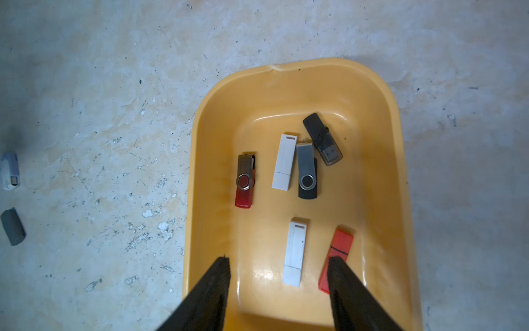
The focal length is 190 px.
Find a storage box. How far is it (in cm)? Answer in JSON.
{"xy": [285, 94], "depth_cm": 18.2}
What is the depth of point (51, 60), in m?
0.319
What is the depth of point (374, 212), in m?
0.169
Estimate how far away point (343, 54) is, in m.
0.209
